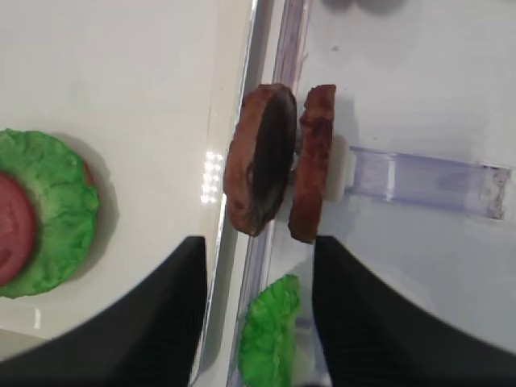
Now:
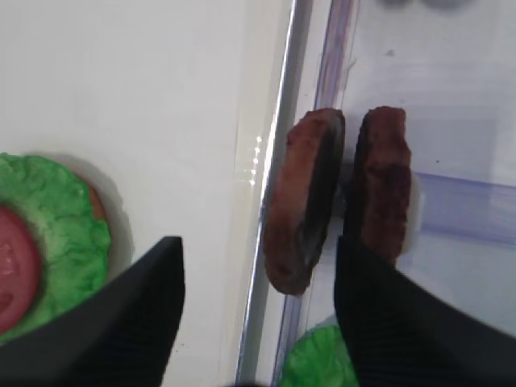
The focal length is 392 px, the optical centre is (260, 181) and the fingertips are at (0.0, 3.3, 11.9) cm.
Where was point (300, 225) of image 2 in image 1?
[249, 166]
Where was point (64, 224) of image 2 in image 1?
[59, 190]
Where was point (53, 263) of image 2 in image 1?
[47, 225]
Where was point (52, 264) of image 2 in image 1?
[47, 226]
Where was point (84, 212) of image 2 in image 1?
[76, 179]
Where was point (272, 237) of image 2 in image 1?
[229, 176]
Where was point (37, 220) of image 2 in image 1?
[34, 187]
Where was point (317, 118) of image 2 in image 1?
[266, 88]
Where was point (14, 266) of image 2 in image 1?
[13, 226]
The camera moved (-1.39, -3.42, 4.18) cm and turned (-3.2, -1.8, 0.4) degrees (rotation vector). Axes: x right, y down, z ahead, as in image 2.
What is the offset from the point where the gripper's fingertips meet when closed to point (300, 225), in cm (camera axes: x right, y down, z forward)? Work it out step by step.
Same point in image 1: (249, 166)
Lens distortion: small
With the camera's turn undone = (249, 166) rotated by (3.2, 1.8, -0.4) degrees = (261, 144)
Parallax in y = 144 - 225 = -81 px
Pixels from centre = 144 - 181 = -37 px
Depth = (focal length × move down - pixels from centre × move ahead) / parallax = (392 × (-3.42) - (-37) × 4.18) / (-81) = (-1340.64 - (-154.66)) / (-81) = -1185.98 / (-81) = 14.6 cm
Right of the camera = (x - centre x) × depth / focal length = (300 - 260) × 14.6 / 392 = 1.5 cm
Down from the camera = (y - centre y) × depth / focal length = (225 - 181) × 14.6 / 392 = 1.6 cm
From the fingertips = (right, down, depth) - fingertips = (1.5, 1.6, 14.6) - (0.0, 3.3, 11.9) = (1.5, -1.7, 2.7) cm
Would closing now pinch that exact spot? no
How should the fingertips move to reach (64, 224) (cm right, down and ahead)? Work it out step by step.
Same point in image 1: (59, 190)
Lens distortion: small
With the camera's turn undone = (59, 190) rotated by (3.2, 1.8, -0.4) degrees = (74, 169)
Parallax in y = 169 - 224 = -55 px
Pixels from centre = 169 - 181 = -12 px
Depth = (focal length × move down - pixels from centre × move ahead) / parallax = (392 × (-3.42) - (-12) × 4.18) / (-55) = (-1340.64 - (-50.16)) / (-55) = -1290.48 / (-55) = 23.5 cm
Right of the camera ≈ -11.6 cm
Down from the camera ≈ 2.6 cm
From the fingertips = (right, down, depth) - fingertips = (-11.6, 2.6, 23.5) - (0.0, 3.3, 11.9) = (-11.6, -0.7, 11.6) cm
Would closing now pinch that exact spot? no
